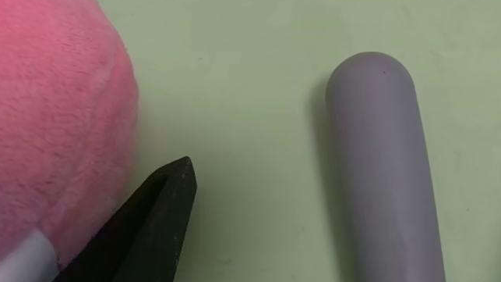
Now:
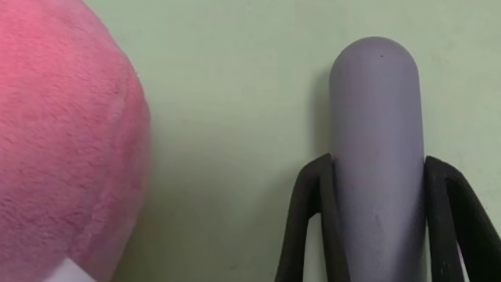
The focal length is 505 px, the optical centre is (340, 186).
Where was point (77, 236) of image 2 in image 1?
[49, 208]
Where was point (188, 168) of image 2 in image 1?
[176, 155]
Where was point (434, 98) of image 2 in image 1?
[432, 93]
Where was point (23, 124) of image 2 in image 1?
out of view
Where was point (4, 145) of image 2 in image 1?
out of view
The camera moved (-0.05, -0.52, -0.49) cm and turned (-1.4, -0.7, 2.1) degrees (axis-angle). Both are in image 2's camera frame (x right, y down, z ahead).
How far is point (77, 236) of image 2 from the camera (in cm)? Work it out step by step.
Match in image 1: (49, 208)
Lens distortion: small
Corrected for the turn = (49, 208) rotated by (1.4, 0.7, -2.1) degrees = (58, 206)
Disparity in y = 206 - 236 = -30 px
Pixels from centre = 206 - 186 = 20 px
Depth = (focal length * move down - pixels from centre * move ahead) / disparity = (505 * (-0.52) - 20 * (-0.49)) / (-30) = (-262.6 - (-9.8)) / (-30) = -252.8 / (-30) = 8.4 cm
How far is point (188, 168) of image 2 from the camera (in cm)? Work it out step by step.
Match in image 1: (176, 155)
Lens distortion: small
Corrected for the turn = (176, 155) rotated by (1.4, 0.7, -2.1) degrees = (181, 149)
Disparity in y = 149 - 168 = -19 px
Pixels from centre = 149 - 186 = -37 px
Depth = (focal length * move down - pixels from centre * move ahead) / disparity = (505 * (-0.52) - (-37) * (-0.49)) / (-19) = (-262.6 - 18.13) / (-19) = -280.73 / (-19) = 14.8 cm
